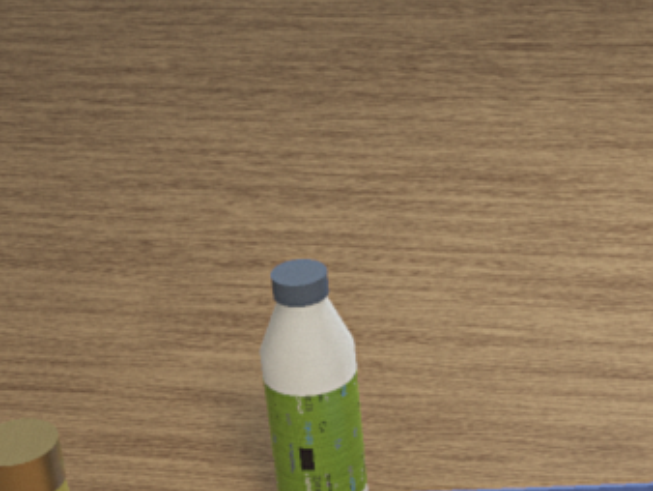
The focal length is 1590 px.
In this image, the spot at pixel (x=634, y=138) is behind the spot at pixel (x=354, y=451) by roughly 0.46m.
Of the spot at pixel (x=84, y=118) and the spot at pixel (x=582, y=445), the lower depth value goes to the spot at pixel (x=582, y=445).
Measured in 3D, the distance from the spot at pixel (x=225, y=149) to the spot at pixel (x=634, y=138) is 0.35m.
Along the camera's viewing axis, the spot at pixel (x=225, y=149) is 1.38m out.
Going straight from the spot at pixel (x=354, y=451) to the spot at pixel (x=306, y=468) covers 0.03m.
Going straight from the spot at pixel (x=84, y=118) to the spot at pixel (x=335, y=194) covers 0.31m.
